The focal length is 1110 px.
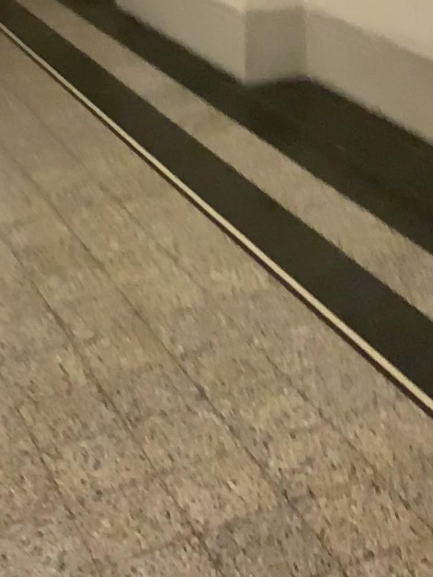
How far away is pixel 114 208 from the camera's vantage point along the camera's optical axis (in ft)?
11.3

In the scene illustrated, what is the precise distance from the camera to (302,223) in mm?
3261

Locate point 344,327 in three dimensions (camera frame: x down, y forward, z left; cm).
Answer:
(9, 273, -31)

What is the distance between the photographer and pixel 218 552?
209 centimetres

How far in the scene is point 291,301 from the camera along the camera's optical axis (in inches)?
113

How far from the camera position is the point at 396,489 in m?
2.21

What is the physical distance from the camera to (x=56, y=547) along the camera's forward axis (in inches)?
83.8

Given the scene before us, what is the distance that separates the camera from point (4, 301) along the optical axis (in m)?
2.95

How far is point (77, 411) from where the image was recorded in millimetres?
2500

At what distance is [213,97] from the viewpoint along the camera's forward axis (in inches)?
168
